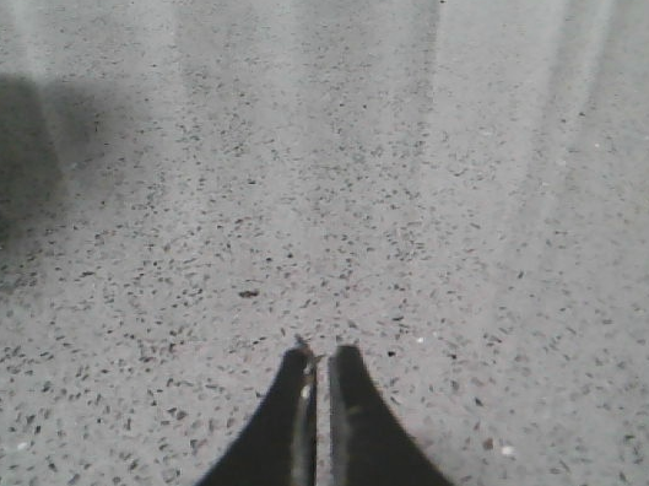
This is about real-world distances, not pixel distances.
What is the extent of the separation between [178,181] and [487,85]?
174mm

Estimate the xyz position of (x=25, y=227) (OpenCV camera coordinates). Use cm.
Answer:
(-10.9, -0.6, 21.9)

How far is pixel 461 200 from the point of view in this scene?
0.768ft

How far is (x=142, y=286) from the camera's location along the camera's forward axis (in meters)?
0.194

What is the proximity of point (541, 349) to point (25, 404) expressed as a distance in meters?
0.142

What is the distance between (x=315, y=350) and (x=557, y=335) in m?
0.071

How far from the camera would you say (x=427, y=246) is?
0.695ft

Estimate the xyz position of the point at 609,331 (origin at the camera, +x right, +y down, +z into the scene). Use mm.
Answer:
(84, 26, 181)

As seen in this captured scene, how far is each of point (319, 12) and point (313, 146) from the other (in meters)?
0.185

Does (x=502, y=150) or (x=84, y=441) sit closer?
(x=84, y=441)

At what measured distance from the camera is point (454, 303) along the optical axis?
189 millimetres

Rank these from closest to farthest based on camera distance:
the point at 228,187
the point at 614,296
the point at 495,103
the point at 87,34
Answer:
the point at 614,296 → the point at 228,187 → the point at 495,103 → the point at 87,34

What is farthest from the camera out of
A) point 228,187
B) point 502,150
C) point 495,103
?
point 495,103

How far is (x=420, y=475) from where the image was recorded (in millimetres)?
74

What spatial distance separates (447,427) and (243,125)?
0.177 m

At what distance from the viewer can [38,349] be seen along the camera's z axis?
0.174m

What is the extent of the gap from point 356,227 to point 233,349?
70 millimetres

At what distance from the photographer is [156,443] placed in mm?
150

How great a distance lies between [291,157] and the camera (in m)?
0.259

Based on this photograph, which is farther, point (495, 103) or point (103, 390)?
point (495, 103)

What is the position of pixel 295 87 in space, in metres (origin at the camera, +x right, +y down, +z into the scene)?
(-0.016, -0.082, 0.315)

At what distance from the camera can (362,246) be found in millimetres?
212
